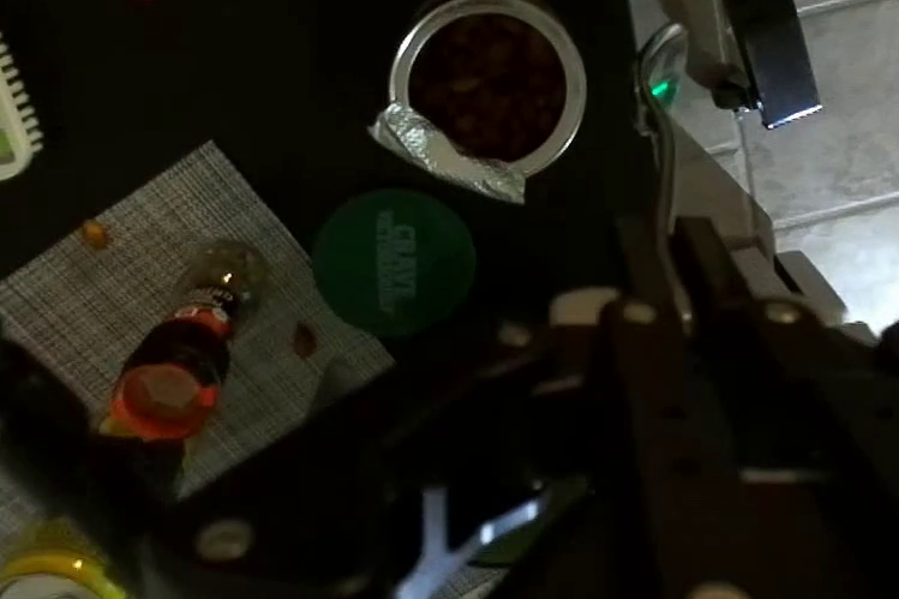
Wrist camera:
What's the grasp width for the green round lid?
~8.8 centimetres
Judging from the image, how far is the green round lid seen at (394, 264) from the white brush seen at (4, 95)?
~20.5 centimetres
